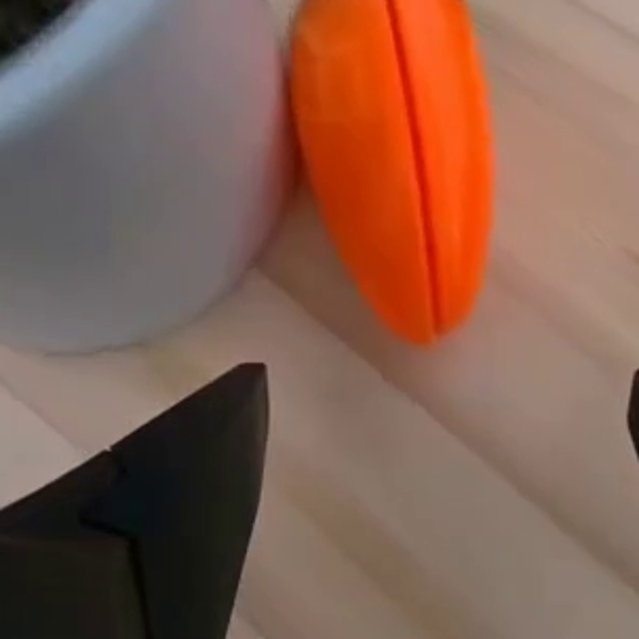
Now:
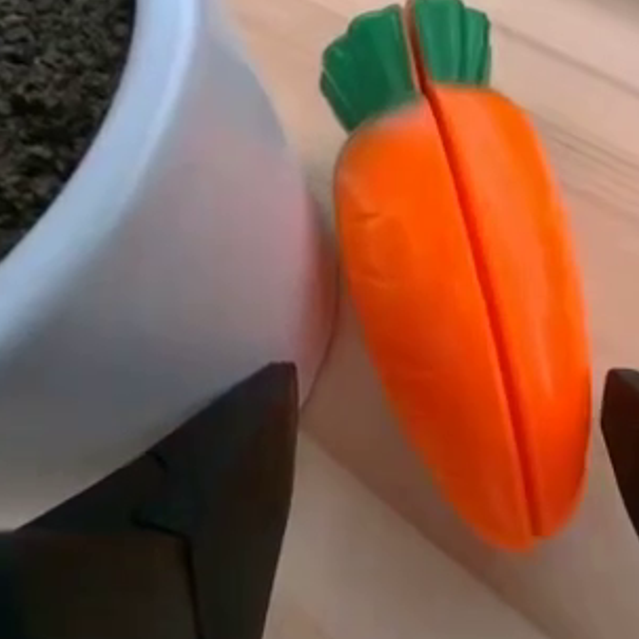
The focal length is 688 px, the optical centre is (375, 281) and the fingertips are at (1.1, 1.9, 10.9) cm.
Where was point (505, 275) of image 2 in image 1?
[428, 114]
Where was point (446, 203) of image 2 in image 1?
[385, 53]
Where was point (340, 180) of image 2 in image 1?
[296, 31]
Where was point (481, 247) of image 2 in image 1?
[413, 96]
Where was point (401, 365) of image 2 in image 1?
[337, 187]
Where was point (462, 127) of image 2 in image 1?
out of view
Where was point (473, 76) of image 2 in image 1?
out of view
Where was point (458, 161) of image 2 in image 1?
[398, 17]
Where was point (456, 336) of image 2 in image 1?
[385, 168]
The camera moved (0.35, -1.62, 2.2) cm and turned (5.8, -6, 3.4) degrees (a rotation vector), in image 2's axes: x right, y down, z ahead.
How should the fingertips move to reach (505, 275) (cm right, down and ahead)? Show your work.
Same point in image 1: (428, 114)
Lens distortion: small
Corrected for the turn = (428, 114) rotated by (-5.8, 6, -3.4) degrees = (492, 180)
Disparity in y = 180 − 275 = -95 px
Pixels from centre = 180 − 281 = -101 px
Depth = (focal length × move down − pixels from centre × move ahead) / disparity = (688 × (-1.62) − (-101) × 2.2) / (-95) = (-1114.56 − (-222.2)) / (-95) = -892.36 / (-95) = 9.4 cm
Right of the camera = (x − centre x) × depth / focal length = (505 − 375) × 9.4 / 688 = 1.8 cm
Down from the camera = (y − centre y) × depth / focal length = (275 − 281) × 9.4 / 688 = -0.1 cm
From the fingertips = (right, down, depth) − fingertips = (1.8, -0.1, 9.4) − (1.1, 1.9, 10.9) = (0.7, -2.0, -1.5) cm
Between the fingers? no
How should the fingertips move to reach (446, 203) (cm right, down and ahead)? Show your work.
Same point in image 1: (385, 53)
Lens distortion: small
Corrected for the turn = (385, 53) rotated by (-5.8, 6, -3.4) degrees = (445, 125)
Disparity in y = 125 − 203 = -78 px
Pixels from centre = 125 − 281 = -156 px
Depth = (focal length × move down − pixels from centre × move ahead) / disparity = (688 × (-1.62) − (-156) × 2.2) / (-78) = (-1114.56 − (-343.2)) / (-78) = -771.36 / (-78) = 9.9 cm
Right of the camera = (x − centre x) × depth / focal length = (446 − 375) × 9.9 / 688 = 1.0 cm
Down from the camera = (y − centre y) × depth / focal length = (203 − 281) × 9.9 / 688 = -1.1 cm
From the fingertips = (right, down, depth) − fingertips = (1.0, -1.1, 9.9) − (1.1, 1.9, 10.9) = (-0.1, -3.0, -1.0) cm
Between the fingers? no
